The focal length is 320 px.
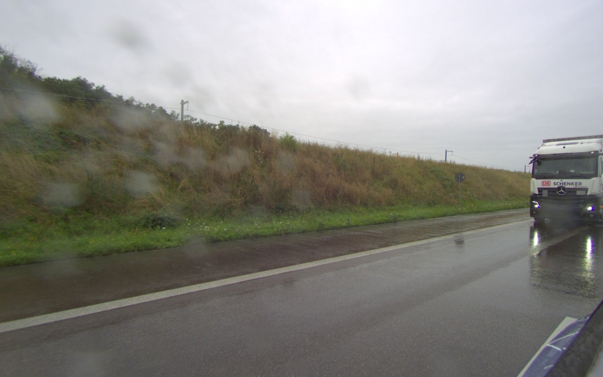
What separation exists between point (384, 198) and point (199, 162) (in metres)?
11.0

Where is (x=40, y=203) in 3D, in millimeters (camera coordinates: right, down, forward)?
(-7756, 435, 9511)

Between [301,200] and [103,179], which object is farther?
[301,200]

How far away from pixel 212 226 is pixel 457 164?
33879 mm

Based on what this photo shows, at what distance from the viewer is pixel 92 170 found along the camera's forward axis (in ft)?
37.1

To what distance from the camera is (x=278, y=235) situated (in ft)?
34.1

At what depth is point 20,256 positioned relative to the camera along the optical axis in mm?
6242

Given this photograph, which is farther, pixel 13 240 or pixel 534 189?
pixel 534 189

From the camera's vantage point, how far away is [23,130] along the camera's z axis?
11.4m

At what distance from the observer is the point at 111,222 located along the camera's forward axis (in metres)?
9.72

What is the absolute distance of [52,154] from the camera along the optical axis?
11.1 m

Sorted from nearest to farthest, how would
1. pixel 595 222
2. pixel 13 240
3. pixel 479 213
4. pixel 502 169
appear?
pixel 13 240, pixel 595 222, pixel 479 213, pixel 502 169

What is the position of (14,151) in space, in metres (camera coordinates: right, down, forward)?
(-9.52, -1.18, 10.60)

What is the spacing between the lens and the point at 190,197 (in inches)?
487

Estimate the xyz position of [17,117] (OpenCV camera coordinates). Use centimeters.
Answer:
(-1071, -259, 1202)

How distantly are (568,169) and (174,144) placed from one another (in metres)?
17.3

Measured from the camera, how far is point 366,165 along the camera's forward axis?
910 inches

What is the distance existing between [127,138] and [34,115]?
327 centimetres

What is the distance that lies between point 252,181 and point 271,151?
668cm

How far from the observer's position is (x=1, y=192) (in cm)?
916

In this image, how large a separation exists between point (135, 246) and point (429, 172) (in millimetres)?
26848

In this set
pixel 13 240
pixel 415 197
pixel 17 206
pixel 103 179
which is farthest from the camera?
pixel 415 197

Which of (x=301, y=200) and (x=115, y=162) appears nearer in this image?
(x=115, y=162)
